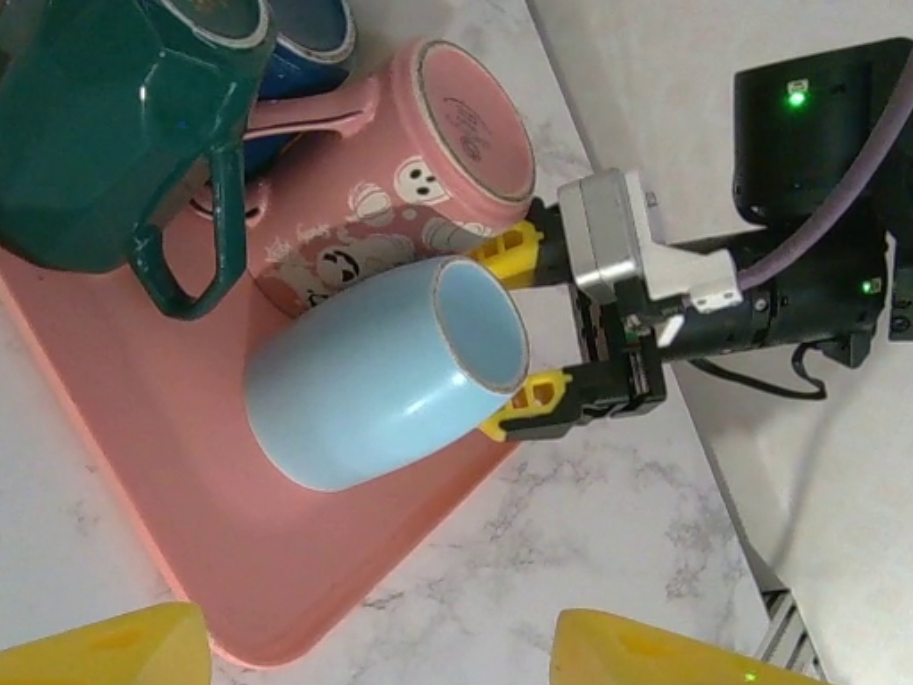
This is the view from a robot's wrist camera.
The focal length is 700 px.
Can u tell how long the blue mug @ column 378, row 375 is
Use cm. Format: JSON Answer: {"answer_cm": 12.2}
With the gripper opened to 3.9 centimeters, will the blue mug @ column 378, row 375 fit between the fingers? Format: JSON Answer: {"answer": false}
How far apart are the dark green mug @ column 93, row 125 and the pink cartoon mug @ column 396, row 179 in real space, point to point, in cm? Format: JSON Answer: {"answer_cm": 10.9}
